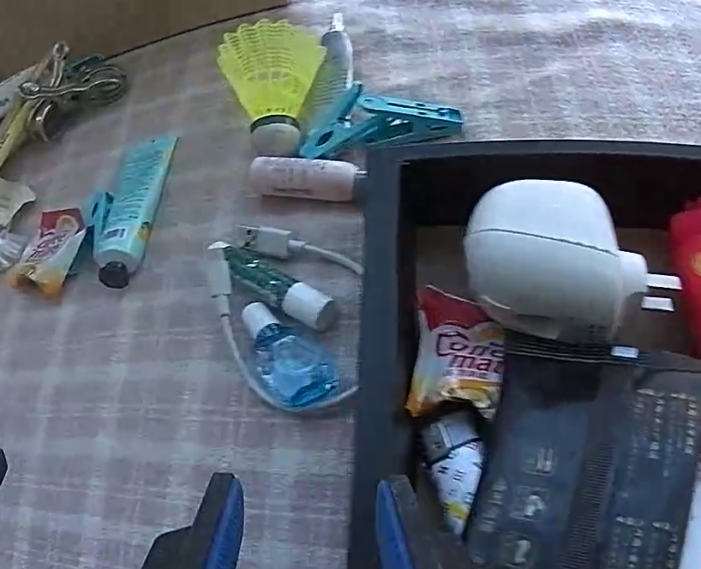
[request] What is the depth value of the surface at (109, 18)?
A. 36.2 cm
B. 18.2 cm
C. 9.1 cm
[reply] A. 36.2 cm
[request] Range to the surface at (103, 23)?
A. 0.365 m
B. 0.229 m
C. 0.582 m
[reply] A. 0.365 m
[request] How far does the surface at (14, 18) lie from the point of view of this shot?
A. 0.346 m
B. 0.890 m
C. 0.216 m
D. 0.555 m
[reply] A. 0.346 m
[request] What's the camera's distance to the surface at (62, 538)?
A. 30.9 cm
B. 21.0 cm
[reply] B. 21.0 cm
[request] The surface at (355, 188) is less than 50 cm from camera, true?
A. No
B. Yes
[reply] B. Yes
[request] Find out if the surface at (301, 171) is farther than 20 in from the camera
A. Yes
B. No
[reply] B. No
